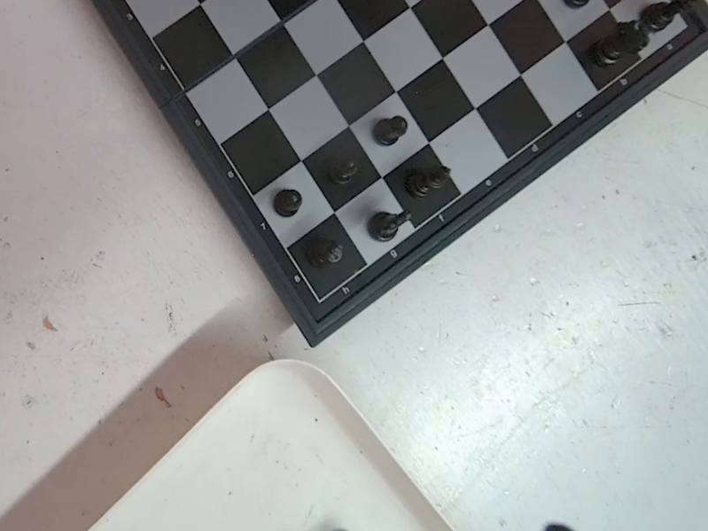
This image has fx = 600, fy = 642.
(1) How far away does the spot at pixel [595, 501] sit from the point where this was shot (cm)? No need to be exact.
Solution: 33 centimeters
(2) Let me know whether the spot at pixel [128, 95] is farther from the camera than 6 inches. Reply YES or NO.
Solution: YES
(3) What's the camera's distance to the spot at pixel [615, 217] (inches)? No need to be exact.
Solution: 13 inches
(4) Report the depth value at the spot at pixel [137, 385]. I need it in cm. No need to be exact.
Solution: 28 centimeters
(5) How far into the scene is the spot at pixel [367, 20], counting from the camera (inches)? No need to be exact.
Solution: 11 inches
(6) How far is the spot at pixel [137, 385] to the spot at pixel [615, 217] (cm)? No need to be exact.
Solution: 25 centimeters
